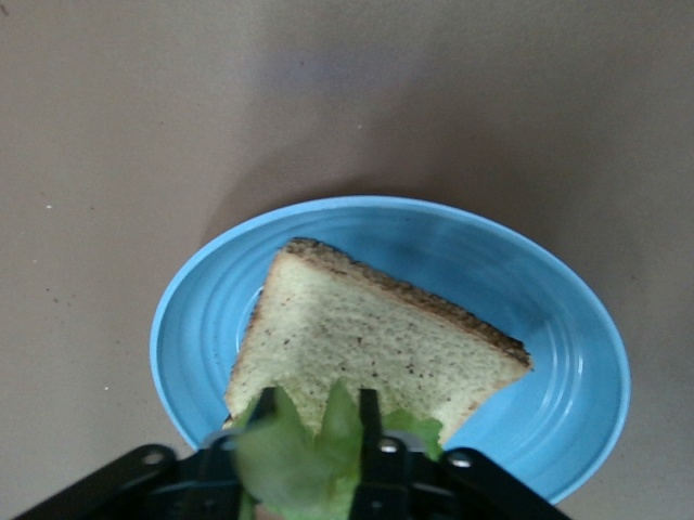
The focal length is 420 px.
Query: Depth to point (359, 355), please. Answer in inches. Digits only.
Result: 6.7
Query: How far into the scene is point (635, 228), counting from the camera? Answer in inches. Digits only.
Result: 5.9
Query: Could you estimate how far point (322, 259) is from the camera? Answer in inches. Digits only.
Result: 6.2
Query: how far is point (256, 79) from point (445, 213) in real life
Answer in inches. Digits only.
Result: 3.2
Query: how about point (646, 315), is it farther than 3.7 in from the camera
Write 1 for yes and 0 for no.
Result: 1
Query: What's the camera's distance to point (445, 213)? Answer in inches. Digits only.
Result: 5.9
